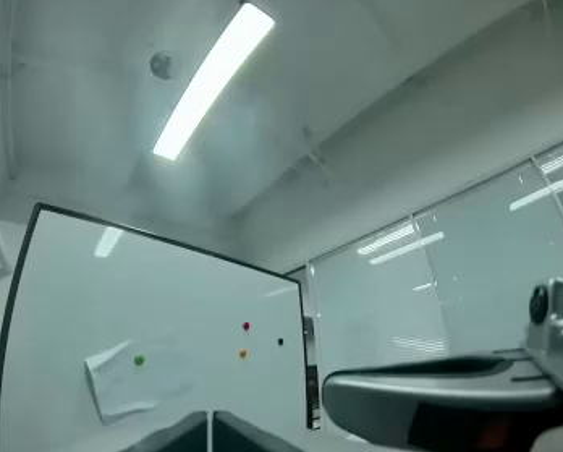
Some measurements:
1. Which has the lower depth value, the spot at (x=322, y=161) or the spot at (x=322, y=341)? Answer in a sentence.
That's the spot at (x=322, y=341).
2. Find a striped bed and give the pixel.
I can't find the striped bed in this picture.
